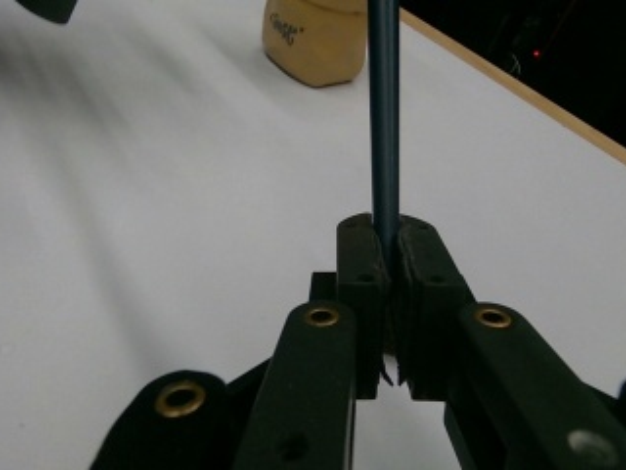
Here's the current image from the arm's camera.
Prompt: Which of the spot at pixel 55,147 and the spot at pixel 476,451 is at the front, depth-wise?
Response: The closer one is the spot at pixel 476,451.

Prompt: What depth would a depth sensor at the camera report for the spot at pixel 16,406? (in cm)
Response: 13.7 cm, roughly.

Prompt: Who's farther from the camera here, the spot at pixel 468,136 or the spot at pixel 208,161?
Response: The spot at pixel 468,136, it's more distant.

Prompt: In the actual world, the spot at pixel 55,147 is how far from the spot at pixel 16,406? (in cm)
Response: Looks like 13.2 cm.

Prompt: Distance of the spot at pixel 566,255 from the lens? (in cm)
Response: I'd estimate 24.2 cm.

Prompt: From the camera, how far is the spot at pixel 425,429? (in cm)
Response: That's 15.4 cm.

